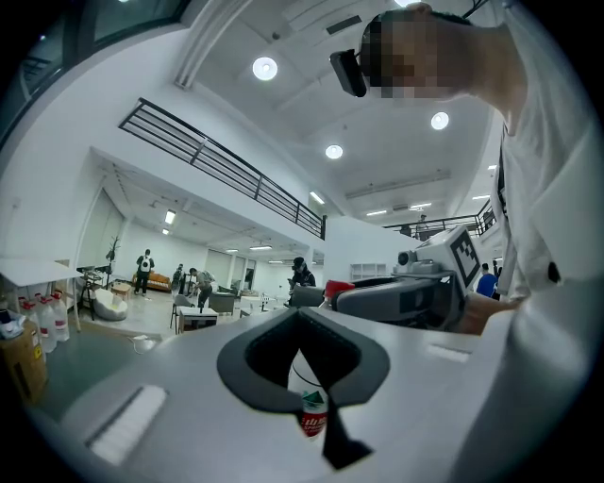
Q1. i need the depth for pixel (234, 153)
Use meters.
A1. Approximately 2.90 meters

Q2. dist pixel (380, 209) to pixel (344, 117) (meters)?
A2. Approximately 5.81 meters

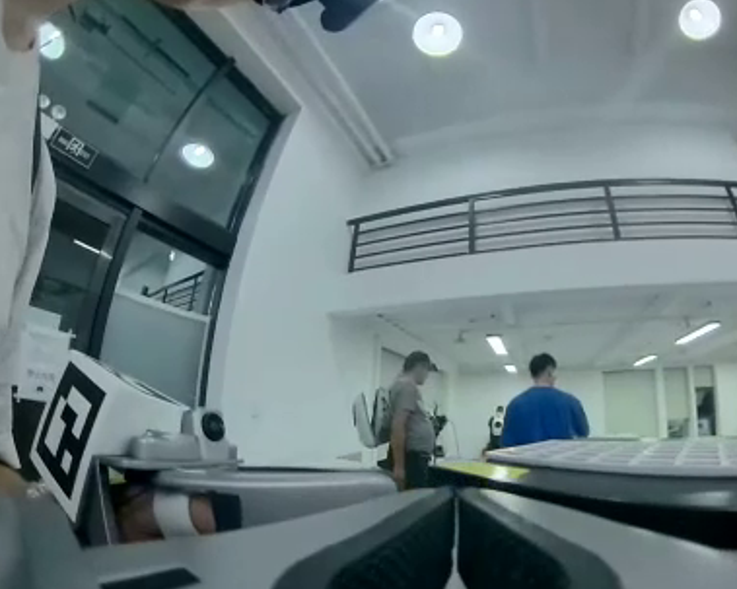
Q3. i need the depth for pixel (471, 121)
Use meters.
A3. Approximately 3.76 meters

Q4. dist pixel (471, 121) to pixel (327, 170) (meters)?
A4. Approximately 2.08 meters

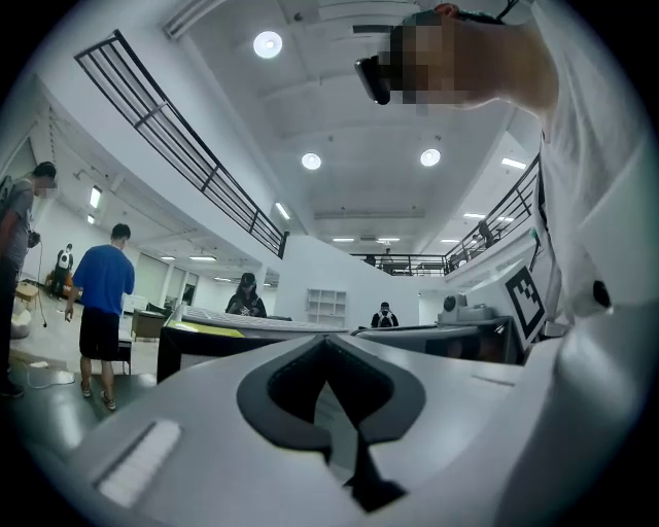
Q5. i need the depth for pixel (312, 297)
Use meters.
A5. Approximately 4.34 meters

Q6. dist pixel (362, 286) to pixel (312, 297) (meters)?
A6. Approximately 1.46 meters

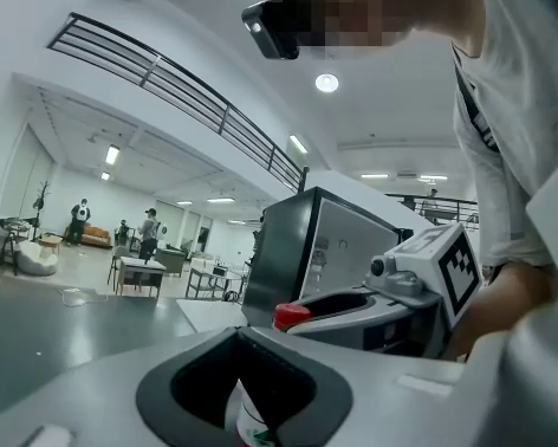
Q7. i need the depth for pixel (78, 168)
Use meters.
A7. Approximately 3.53 meters

Q8. dist pixel (163, 325) to pixel (103, 331) (meters)?
A8. Approximately 0.68 meters

